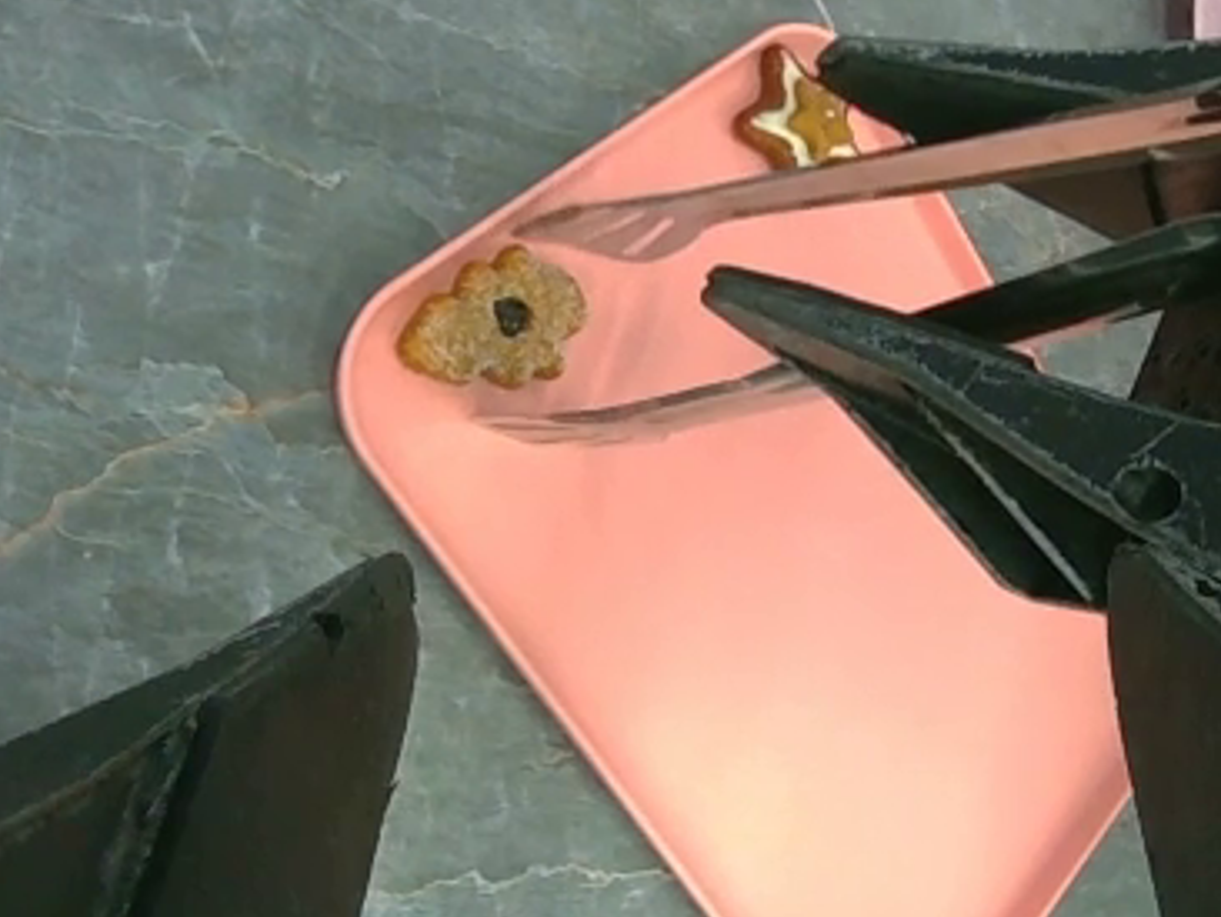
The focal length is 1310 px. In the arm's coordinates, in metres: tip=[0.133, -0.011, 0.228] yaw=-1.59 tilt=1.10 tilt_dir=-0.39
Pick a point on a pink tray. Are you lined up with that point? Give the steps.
Pink tray: at (862, 741)
Where the gripper would land if lowered vertically: (252, 585)
Gap right in the image ≈ 0.197 m
Gap up in the image ≈ -0.053 m
Image right, in the arm's axes = (cos(yaw), sin(yaw)) = (cos(-1.59), sin(-1.59)) = (-0.019, -1.000)
Image up, in the arm's axes = (-sin(yaw), cos(yaw)) = (1.000, -0.019)
Move = gap right × image right + gap up × image up = 0.197 × (-0.019, -1.000) + (-0.053) × (1.000, -0.019) = (-0.057, -0.196) m
New position = tip + move = (0.133, -0.011) + (-0.057, -0.196) = (0.076, -0.207) m
Distance to move = √((-0.057)² + (-0.196)²) = 0.204 m
Lined up (within 0.02 m)? 0.204 ≥ 0.02, so no
